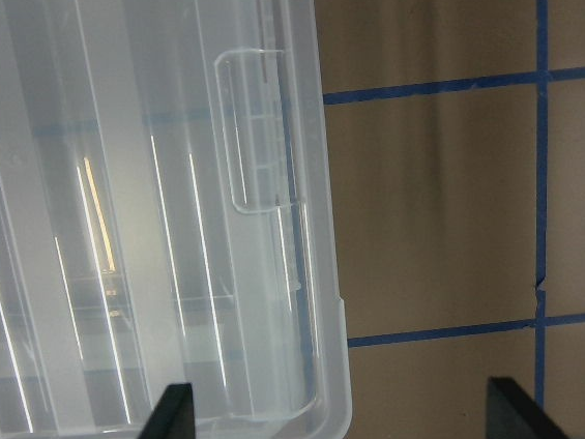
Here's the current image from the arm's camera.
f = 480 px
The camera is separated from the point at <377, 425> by 0.508 meters.
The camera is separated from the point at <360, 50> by 0.421 meters.
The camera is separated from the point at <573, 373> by 0.496 meters.
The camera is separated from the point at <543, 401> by 0.503 meters.
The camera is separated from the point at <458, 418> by 0.507 meters.
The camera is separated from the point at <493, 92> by 0.430 meters.
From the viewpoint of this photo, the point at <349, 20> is 0.415 meters away.
